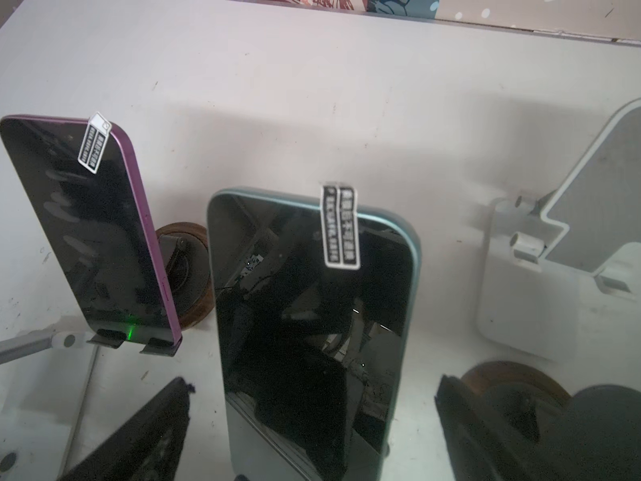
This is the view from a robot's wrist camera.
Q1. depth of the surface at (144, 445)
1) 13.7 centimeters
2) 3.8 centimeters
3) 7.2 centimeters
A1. 3

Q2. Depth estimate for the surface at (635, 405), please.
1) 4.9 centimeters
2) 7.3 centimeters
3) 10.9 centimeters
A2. 3

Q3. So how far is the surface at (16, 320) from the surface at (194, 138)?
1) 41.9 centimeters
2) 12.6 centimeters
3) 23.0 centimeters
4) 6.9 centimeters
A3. 3

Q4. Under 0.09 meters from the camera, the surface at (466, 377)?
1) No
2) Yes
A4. 1

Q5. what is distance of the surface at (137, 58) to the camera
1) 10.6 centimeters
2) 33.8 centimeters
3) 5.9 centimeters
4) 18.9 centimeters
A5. 2

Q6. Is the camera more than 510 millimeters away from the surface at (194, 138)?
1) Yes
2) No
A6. 2

